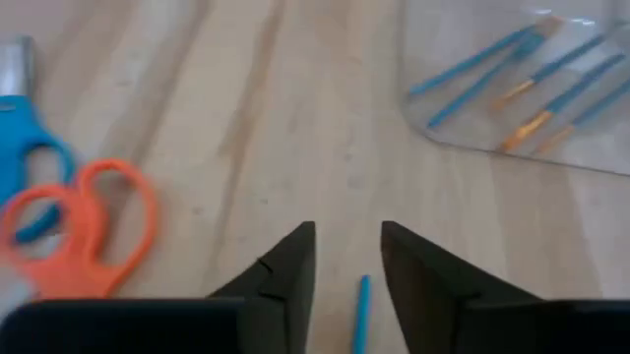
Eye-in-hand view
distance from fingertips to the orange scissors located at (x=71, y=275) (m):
0.11
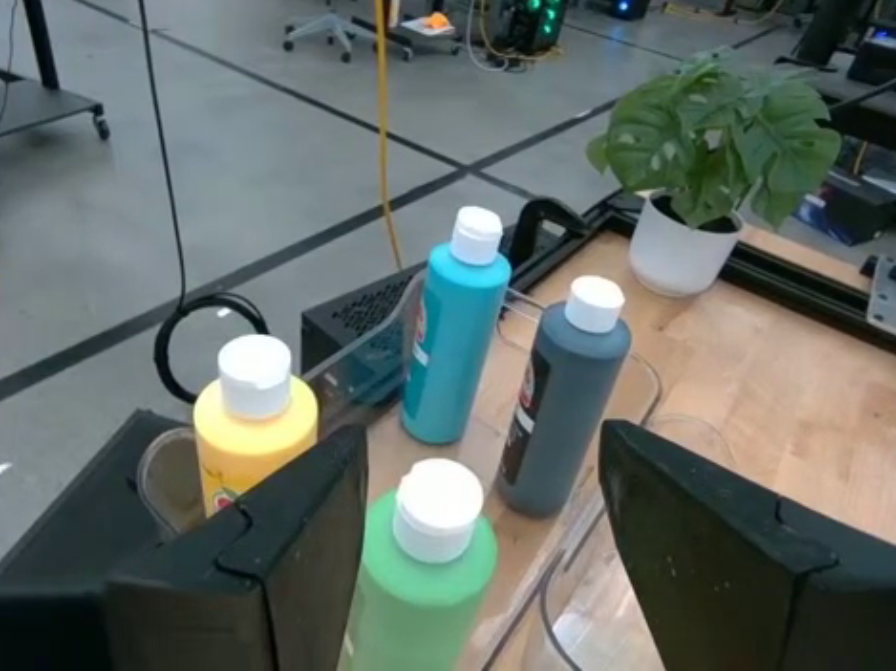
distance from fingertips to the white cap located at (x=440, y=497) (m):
0.09
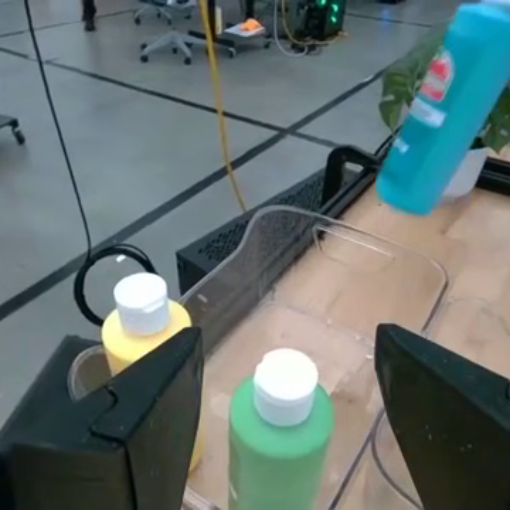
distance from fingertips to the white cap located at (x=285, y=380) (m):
0.09
